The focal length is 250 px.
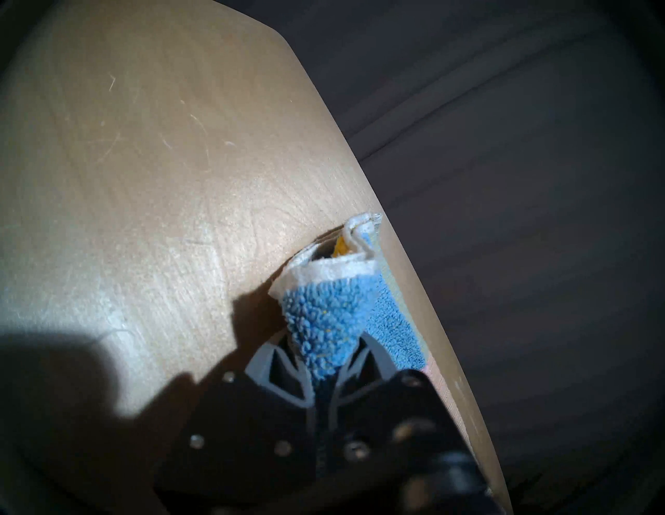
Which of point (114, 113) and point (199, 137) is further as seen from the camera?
point (199, 137)

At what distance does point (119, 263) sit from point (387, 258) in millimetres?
225

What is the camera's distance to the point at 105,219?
7.7cm

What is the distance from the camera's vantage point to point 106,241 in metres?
0.075

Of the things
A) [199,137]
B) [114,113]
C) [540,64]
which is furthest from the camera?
[540,64]

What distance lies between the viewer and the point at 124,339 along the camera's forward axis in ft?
0.229

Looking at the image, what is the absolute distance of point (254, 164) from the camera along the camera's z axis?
15.0cm

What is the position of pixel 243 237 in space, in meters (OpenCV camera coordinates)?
(-0.042, -0.009, 0.123)

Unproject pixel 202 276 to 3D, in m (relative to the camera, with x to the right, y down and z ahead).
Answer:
(-0.051, 0.008, 0.100)

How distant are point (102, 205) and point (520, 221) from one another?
0.874m

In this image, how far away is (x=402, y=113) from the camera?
0.710 metres

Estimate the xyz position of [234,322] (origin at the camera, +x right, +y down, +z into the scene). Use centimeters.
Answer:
(-3.9, 2.8, 10.3)

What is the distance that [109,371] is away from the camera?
6.3 cm

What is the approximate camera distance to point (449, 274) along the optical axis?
0.811m

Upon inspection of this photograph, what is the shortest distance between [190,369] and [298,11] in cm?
106.0

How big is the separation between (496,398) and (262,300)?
44.48 inches

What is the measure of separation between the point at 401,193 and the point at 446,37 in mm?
465

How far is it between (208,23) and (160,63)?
0.093 metres

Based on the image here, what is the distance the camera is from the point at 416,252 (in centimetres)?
83.6

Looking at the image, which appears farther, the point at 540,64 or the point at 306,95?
the point at 540,64

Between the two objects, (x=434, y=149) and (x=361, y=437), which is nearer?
(x=361, y=437)

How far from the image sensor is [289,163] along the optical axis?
7.13 inches

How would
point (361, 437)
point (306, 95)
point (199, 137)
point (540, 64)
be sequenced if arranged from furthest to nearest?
point (540, 64)
point (306, 95)
point (199, 137)
point (361, 437)
